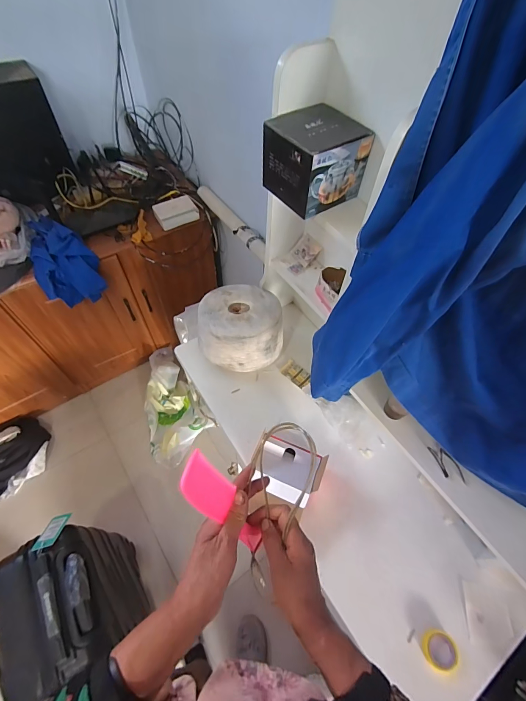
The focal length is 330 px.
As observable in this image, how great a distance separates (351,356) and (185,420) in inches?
41.87

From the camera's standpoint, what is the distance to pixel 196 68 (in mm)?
1048

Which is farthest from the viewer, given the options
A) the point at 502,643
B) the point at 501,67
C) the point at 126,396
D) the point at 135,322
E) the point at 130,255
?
the point at 126,396

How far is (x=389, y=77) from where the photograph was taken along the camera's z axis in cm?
61.1

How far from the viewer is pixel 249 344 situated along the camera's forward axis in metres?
0.76

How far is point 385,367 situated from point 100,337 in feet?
3.81

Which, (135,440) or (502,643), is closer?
(502,643)

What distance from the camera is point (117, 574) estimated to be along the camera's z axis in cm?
95.4

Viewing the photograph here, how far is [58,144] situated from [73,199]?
16.8cm

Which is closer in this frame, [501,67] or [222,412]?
[501,67]

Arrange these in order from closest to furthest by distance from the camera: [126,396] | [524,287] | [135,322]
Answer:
[524,287], [135,322], [126,396]

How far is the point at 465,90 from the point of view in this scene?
0.36 metres

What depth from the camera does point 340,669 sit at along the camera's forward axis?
337 millimetres

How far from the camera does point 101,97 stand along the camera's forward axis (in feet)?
4.10

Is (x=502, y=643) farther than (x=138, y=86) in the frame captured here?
No

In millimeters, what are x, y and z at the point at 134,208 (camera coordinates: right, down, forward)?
(-472, -525, 1218)

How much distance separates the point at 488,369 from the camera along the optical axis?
52.0 cm

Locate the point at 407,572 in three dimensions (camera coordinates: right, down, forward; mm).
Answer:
(277, 427, 637)

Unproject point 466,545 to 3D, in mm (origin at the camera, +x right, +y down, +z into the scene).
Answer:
(403, 387, 655)

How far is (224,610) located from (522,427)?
3.664ft

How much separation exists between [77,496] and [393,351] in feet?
4.81

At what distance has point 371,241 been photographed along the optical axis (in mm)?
487

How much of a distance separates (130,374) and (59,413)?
0.34m
